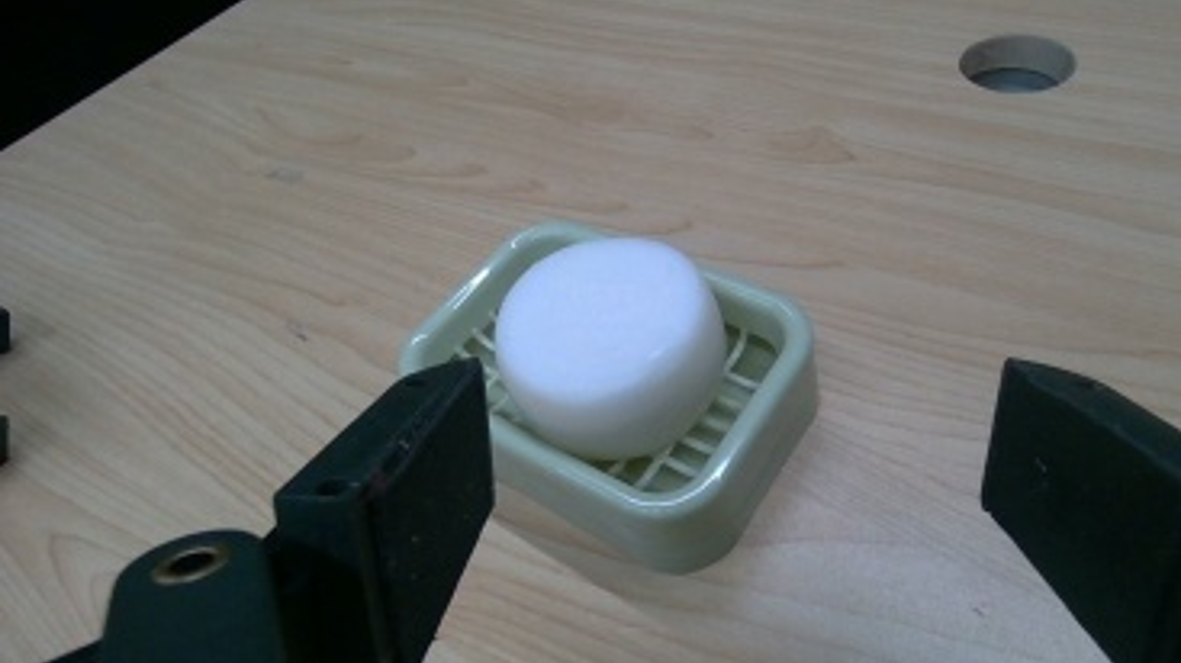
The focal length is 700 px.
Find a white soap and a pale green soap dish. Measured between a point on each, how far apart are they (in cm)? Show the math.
White soap: at (609, 320), depth ≈ 19.4 cm
Pale green soap dish: at (664, 503), depth ≈ 18.0 cm
Gap in the image plane ≈ 5.1 cm
Depth gap = 19.4 - 18.0 = 1.4 cm
Straight-line distance = sqrt(gap in the image plane^2 + depth gap^2) = sqrt(5.1^2 + 1.4^2) = 5.3 cm
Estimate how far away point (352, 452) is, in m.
0.074
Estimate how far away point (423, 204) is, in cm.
33.3
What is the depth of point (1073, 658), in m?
0.173
